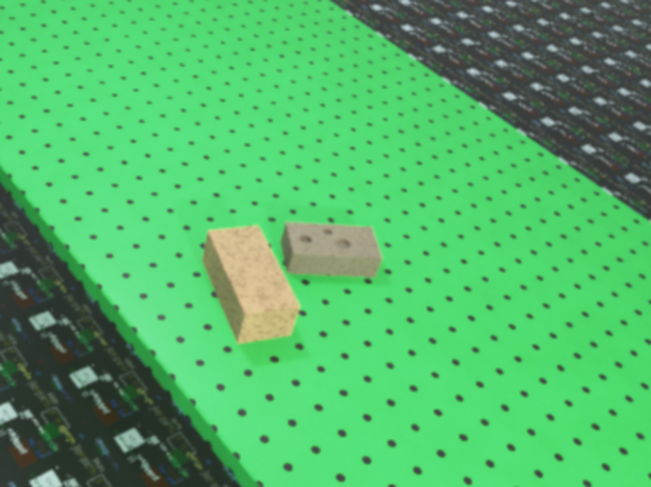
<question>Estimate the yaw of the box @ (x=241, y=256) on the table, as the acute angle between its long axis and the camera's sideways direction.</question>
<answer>66 deg.</answer>
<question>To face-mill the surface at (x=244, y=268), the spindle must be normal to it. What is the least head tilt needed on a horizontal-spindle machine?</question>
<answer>90 deg.</answer>
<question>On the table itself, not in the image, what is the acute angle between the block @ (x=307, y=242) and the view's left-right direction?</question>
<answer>11 deg.</answer>
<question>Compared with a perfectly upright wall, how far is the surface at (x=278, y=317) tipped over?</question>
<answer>1 deg.</answer>
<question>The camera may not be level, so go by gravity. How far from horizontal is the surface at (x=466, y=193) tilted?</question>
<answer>0 deg.</answer>
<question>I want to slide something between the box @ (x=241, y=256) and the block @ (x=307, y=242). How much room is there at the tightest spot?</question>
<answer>0.030 meters.</answer>
